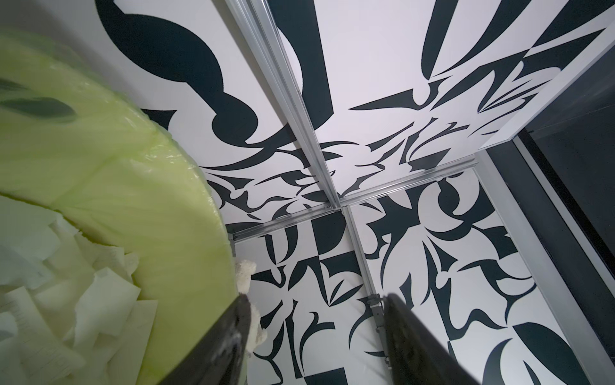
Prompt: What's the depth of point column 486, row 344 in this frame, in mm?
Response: 637 millimetres

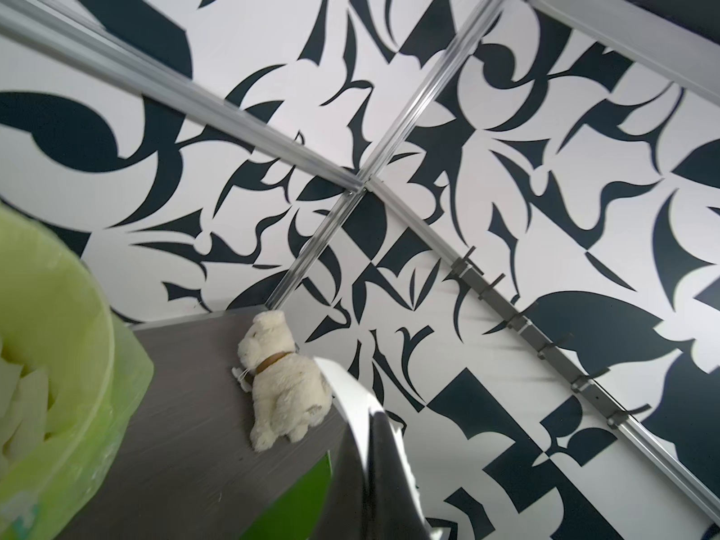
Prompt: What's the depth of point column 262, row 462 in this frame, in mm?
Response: 544 millimetres

